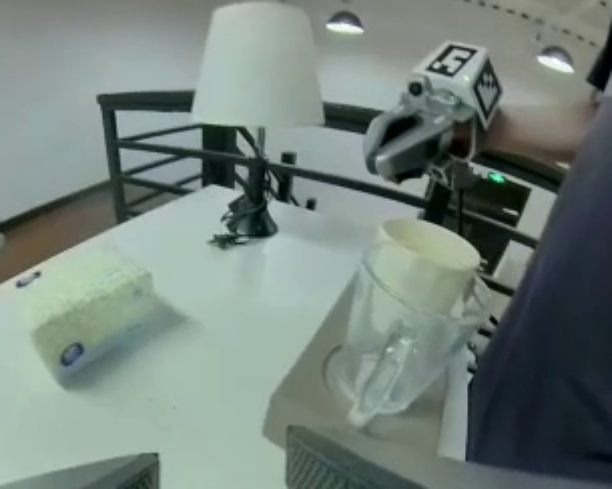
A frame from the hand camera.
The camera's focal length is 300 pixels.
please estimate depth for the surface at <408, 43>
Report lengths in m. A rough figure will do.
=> Looks like 3.90 m.
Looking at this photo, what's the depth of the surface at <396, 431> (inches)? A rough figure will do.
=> Close to 7 in.
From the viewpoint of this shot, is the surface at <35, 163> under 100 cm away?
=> Nope
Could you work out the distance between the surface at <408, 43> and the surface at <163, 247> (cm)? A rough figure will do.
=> Straight line: 468 cm.
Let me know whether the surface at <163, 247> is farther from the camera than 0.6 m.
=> Nope
